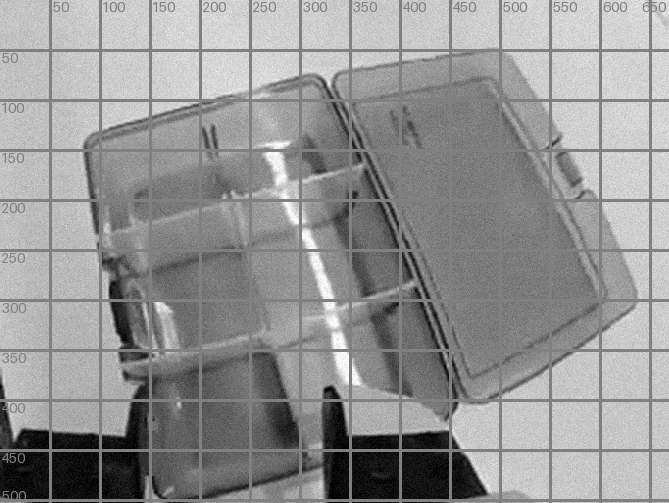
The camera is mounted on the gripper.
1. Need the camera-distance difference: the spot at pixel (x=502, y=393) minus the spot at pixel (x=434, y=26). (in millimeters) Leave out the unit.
-109
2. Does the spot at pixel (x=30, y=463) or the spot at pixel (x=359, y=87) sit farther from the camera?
spot at pixel (x=359, y=87)
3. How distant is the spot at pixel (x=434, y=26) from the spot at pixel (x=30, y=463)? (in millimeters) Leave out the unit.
321
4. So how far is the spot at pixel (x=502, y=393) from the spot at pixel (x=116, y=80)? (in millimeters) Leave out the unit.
269
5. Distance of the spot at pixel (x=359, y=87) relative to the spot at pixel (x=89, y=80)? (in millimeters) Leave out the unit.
167
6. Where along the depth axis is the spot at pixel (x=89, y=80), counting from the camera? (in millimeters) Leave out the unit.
253
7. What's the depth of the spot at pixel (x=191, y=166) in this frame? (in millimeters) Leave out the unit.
240
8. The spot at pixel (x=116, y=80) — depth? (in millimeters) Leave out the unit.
255
